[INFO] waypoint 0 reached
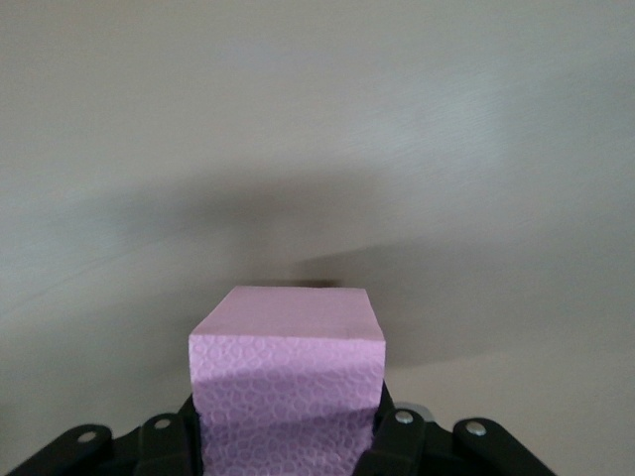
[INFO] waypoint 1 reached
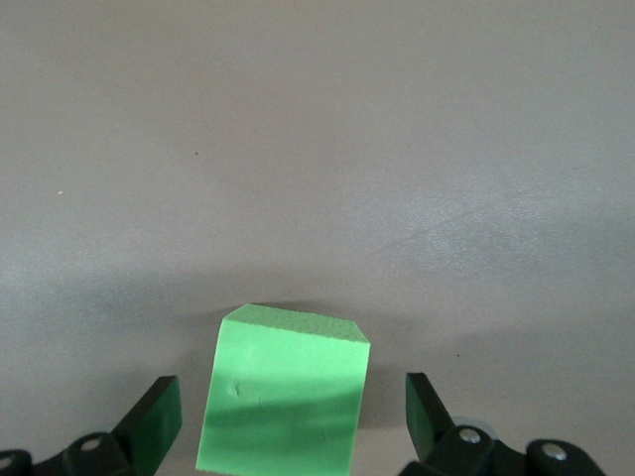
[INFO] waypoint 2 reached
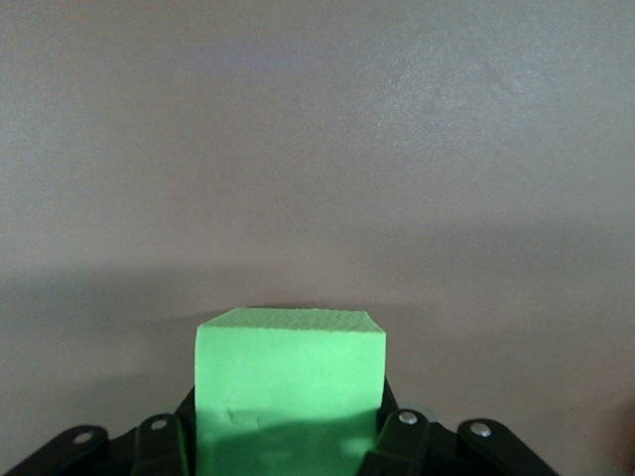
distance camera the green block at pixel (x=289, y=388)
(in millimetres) 113 millimeters
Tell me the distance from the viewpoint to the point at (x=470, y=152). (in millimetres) 179 millimeters
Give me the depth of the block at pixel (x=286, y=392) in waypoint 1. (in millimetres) 144 millimeters
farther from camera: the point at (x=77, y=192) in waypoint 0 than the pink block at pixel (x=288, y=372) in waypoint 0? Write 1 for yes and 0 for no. 1
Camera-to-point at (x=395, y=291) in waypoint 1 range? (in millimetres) 212 millimeters
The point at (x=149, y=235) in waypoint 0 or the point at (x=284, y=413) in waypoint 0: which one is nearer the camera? the point at (x=284, y=413) in waypoint 0
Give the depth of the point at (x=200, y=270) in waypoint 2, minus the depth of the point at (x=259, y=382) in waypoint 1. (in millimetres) 38 millimeters
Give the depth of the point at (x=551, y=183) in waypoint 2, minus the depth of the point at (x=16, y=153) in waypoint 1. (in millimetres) -31 millimeters
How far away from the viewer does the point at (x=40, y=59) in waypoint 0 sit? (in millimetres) 195 millimeters
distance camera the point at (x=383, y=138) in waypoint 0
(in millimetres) 192 millimeters
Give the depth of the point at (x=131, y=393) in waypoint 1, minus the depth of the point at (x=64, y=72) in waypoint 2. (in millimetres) 42 millimeters
